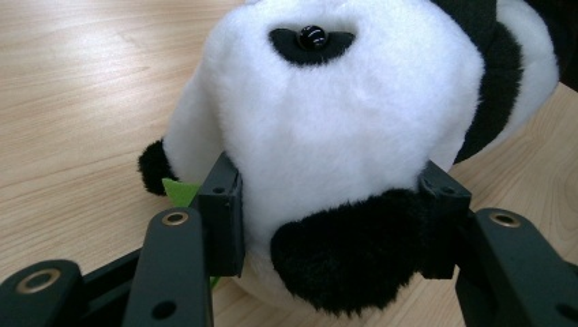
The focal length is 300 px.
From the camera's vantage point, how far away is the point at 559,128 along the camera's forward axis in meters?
0.331

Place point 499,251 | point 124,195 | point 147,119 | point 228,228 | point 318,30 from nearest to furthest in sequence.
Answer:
point 499,251 < point 228,228 < point 318,30 < point 124,195 < point 147,119

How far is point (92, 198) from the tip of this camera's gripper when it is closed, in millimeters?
118

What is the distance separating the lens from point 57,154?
0.523 feet

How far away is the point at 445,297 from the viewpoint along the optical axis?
0.539 ft

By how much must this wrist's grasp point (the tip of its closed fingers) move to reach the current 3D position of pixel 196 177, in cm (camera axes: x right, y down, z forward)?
(-4.6, 0.4, 0.6)

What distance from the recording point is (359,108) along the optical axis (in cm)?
8.9

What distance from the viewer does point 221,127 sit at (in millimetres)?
105

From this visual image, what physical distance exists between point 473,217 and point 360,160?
33mm

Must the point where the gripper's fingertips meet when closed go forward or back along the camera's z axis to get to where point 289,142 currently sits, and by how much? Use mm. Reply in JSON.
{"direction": "back", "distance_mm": 19}

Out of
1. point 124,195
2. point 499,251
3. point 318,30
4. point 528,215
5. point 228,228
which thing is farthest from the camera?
point 528,215

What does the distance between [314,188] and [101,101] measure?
0.168 m

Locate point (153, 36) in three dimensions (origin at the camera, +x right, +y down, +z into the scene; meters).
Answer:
(-0.114, -0.108, 0.247)

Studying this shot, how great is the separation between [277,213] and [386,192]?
0.035 meters

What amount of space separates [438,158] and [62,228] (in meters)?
0.166

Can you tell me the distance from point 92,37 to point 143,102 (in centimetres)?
8.3

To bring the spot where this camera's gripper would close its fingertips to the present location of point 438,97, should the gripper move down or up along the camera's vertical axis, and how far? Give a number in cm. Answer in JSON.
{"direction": "up", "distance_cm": 2.2}

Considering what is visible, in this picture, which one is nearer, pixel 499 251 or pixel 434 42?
pixel 499 251

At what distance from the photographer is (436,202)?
73 millimetres

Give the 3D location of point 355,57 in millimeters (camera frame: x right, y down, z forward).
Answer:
(20, -33, 91)

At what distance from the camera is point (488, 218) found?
66 millimetres

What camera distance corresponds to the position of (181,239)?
0.064 metres

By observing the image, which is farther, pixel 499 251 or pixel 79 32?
pixel 79 32

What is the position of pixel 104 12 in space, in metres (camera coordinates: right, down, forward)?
(-0.157, -0.129, 0.250)

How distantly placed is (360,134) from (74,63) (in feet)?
0.707

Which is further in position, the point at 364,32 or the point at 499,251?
the point at 364,32

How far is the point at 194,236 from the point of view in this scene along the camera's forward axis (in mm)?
65
